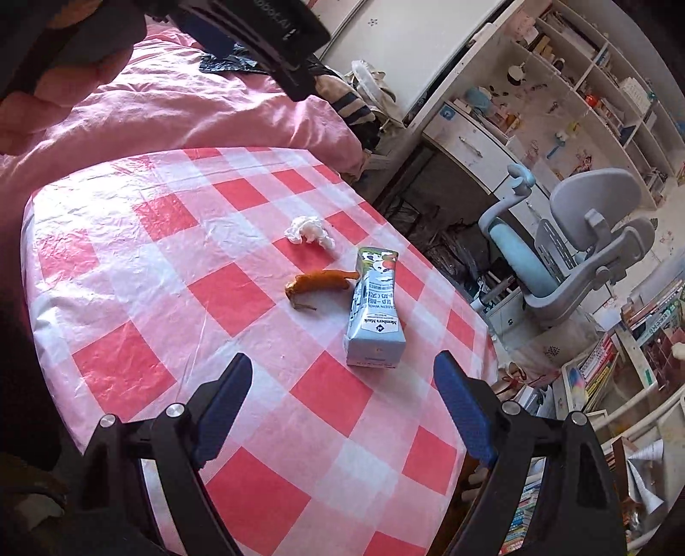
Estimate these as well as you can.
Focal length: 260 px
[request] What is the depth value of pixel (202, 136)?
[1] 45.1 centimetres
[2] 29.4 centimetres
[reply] [2] 29.4 centimetres
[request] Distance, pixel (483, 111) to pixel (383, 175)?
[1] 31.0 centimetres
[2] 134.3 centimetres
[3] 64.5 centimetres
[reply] [3] 64.5 centimetres
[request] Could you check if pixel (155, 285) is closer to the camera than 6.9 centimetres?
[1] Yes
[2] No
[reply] [2] No
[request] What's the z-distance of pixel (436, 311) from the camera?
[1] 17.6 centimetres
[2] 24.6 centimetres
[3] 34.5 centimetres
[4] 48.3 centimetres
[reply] [3] 34.5 centimetres
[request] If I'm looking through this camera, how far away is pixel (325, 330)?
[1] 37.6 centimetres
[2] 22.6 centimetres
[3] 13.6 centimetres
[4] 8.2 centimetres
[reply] [2] 22.6 centimetres
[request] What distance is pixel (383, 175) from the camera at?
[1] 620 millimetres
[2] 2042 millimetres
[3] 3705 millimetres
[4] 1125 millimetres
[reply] [4] 1125 millimetres
